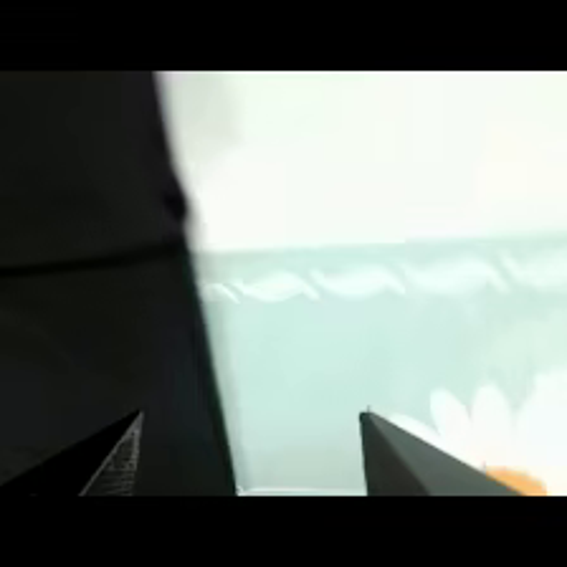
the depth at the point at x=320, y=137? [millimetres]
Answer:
219 mm
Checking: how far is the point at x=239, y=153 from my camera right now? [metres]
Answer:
0.231 m
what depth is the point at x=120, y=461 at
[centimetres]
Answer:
16.9 cm
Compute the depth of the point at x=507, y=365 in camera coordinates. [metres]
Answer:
0.241 m
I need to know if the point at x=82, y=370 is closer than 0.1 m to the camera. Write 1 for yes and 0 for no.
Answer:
0
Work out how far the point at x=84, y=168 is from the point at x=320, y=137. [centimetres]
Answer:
10.4 cm
